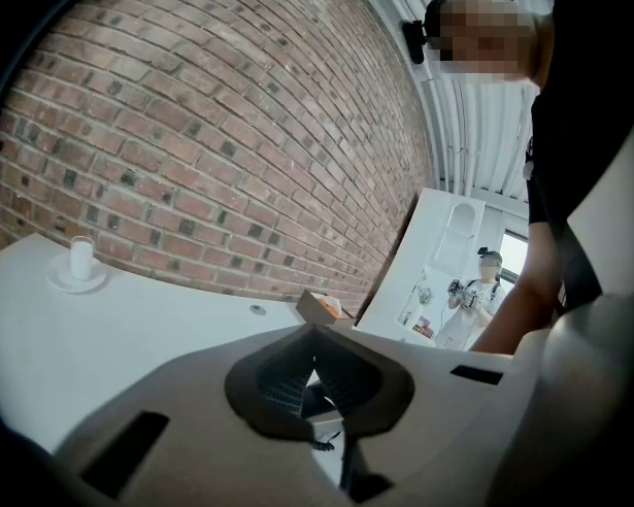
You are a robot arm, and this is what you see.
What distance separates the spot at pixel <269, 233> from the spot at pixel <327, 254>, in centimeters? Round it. 33
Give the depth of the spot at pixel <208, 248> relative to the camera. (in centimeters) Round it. 40
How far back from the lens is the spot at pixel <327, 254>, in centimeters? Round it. 76
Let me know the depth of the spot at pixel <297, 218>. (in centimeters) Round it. 57
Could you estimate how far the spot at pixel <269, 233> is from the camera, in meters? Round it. 0.52
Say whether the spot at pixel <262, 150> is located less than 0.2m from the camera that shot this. No.
